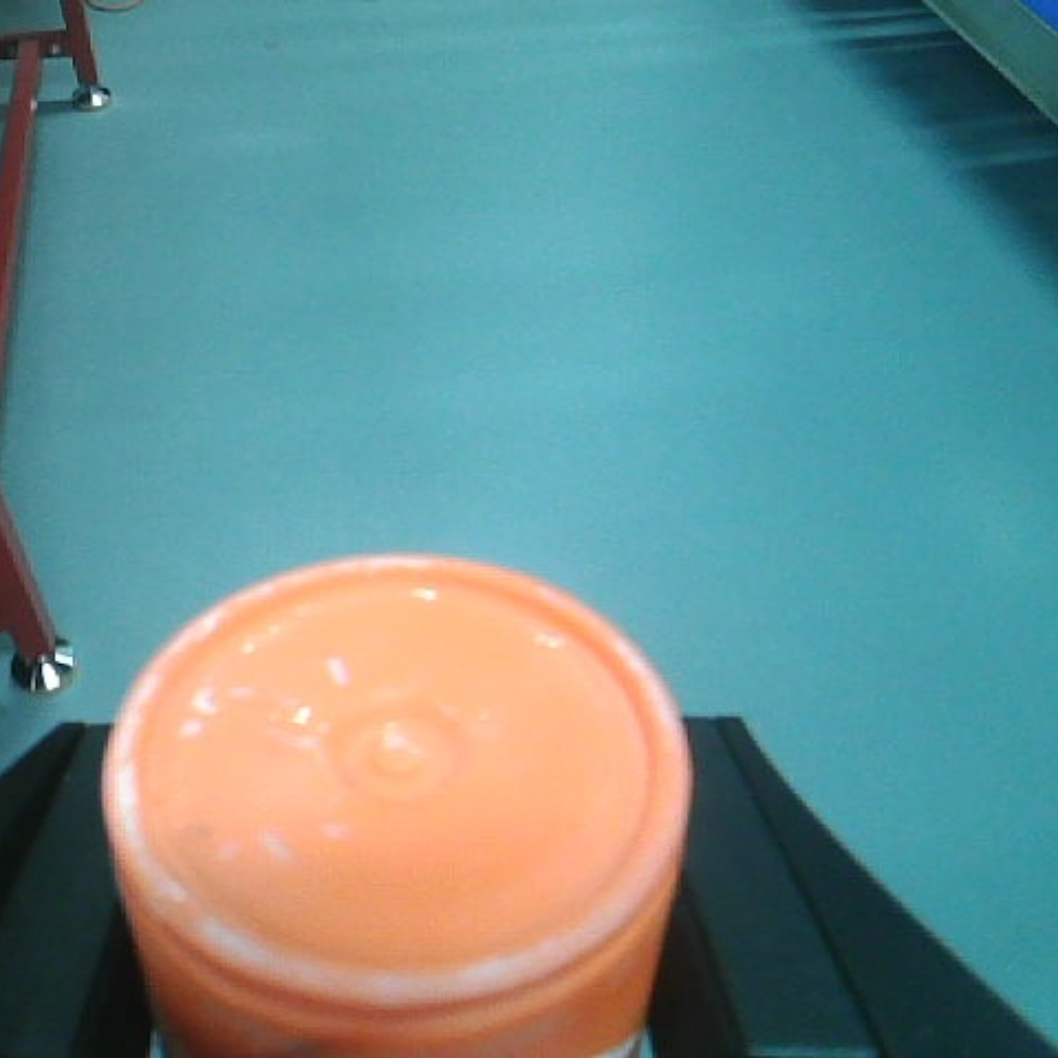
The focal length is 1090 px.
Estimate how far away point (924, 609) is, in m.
1.359
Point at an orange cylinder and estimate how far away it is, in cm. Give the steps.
Pixel: (400, 776)
Opposite edges: (104, 806), (686, 806)
Span in pixels = 686 − 104 = 582 px
Actual span ≈ 5.3 cm
Depth = focal length × actual span ÷ span in pixels = 1090 × 5.3 ÷ 582 = 9.9 cm
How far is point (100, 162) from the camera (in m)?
2.121
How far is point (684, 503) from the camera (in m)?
1.474
